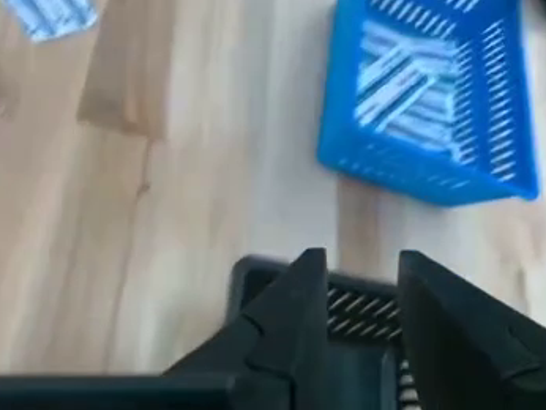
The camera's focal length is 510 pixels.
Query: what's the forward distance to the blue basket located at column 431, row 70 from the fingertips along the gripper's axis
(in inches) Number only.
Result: 9.6
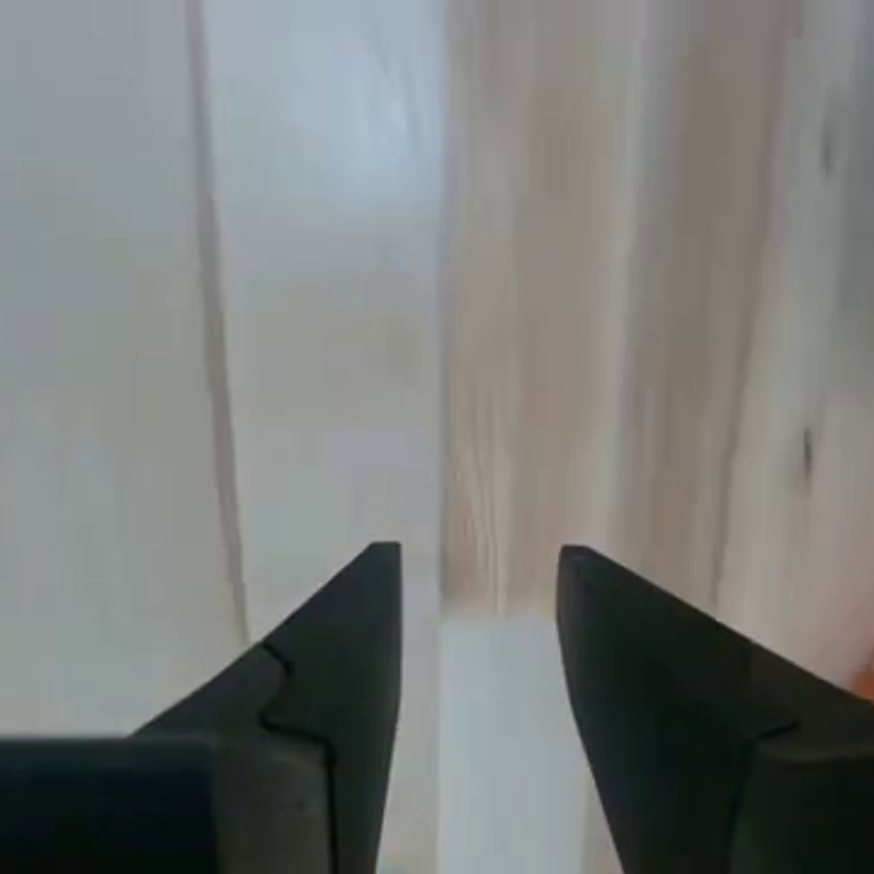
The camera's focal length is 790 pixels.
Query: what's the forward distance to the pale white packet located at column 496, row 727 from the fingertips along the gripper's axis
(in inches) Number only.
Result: 2.4
